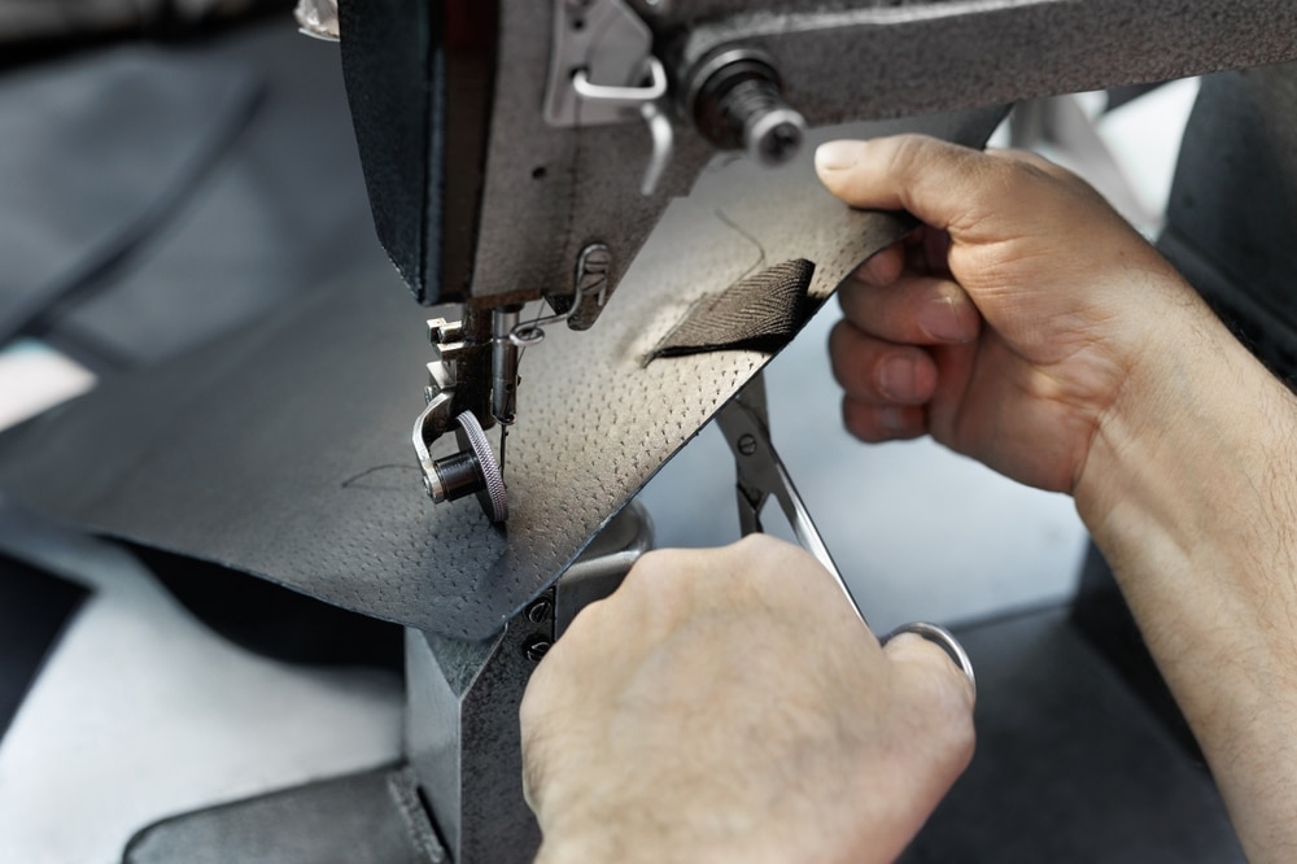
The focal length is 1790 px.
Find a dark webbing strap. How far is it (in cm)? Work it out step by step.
Pixel: (746, 314)
Opposite edges: (653, 354), (809, 287)
Size in the image = √((809 - 653)² + (354 - 287)²) = 170 px
Actual size ≈ 5.5 cm
Depth = focal length · actual size / size in the image = 1790 · 5.5 / 170 = 57.9 cm
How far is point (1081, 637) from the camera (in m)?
0.701
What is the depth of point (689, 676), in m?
0.459
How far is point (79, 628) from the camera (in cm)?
64.6
